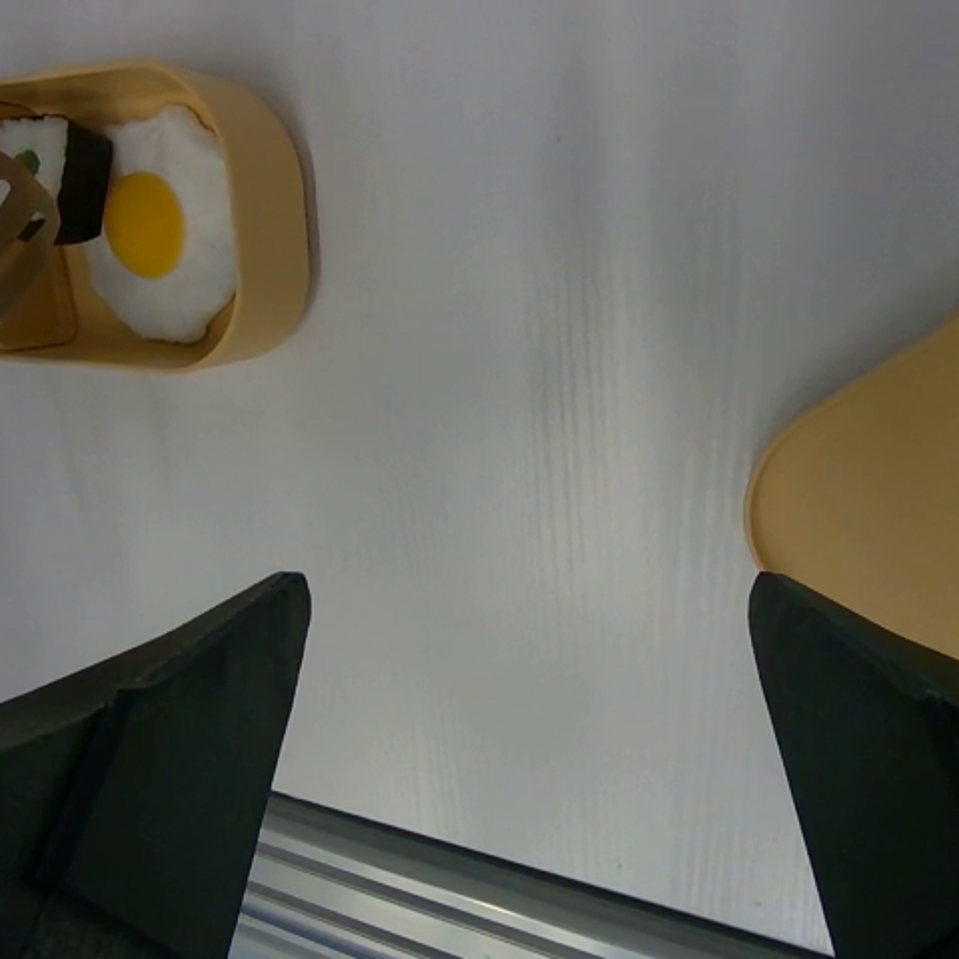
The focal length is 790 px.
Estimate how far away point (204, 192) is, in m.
0.288
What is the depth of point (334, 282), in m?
0.289
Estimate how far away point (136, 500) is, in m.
0.368
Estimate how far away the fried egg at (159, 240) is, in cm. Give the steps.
True size ≈ 8.1 cm
Edge pixels: (146, 121), (170, 339)
Size in pixels = sqrt((170 - 146)^2 + (339 - 121)^2) = 219 px
Depth = focal length * true size / size in pixels = 790 * 8.1 / 219 = 29.2 cm
